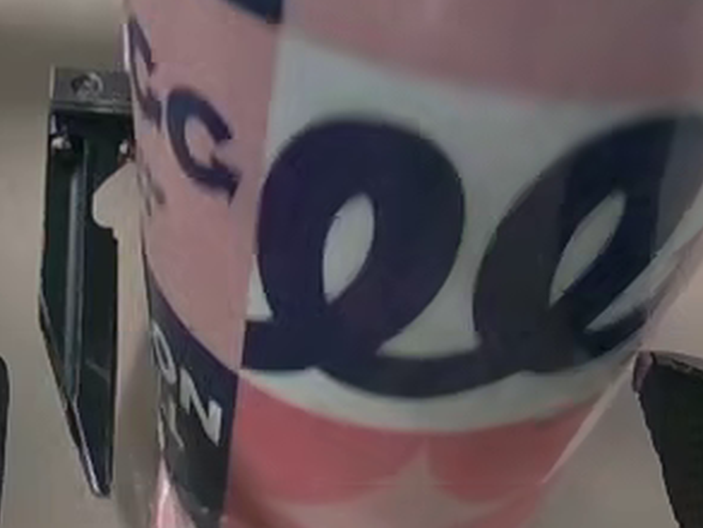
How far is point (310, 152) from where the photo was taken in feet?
0.23

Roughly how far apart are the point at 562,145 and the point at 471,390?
28 mm

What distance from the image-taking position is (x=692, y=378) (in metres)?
0.09

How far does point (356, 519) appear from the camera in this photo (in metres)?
0.10

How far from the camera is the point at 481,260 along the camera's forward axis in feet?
0.25

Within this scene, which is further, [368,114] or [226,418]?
[226,418]

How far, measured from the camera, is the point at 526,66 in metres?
0.06

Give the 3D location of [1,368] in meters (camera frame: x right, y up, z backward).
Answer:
(-0.035, -0.010, -0.091)

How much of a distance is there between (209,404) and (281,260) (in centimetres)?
2.6

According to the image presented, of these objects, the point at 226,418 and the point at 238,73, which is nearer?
the point at 238,73

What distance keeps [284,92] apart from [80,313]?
11.5 centimetres

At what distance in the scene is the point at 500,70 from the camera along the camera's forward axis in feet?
0.21

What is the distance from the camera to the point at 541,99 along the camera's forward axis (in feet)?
0.21

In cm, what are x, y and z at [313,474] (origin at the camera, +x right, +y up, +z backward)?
(-0.4, -2.2, -9.8)

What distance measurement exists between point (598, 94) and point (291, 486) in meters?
0.05

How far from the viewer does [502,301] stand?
0.259ft

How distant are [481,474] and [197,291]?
35 millimetres

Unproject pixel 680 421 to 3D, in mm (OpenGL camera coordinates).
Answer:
(32, -16, -96)

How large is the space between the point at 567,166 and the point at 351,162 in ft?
0.05

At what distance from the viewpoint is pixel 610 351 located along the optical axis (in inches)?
3.57
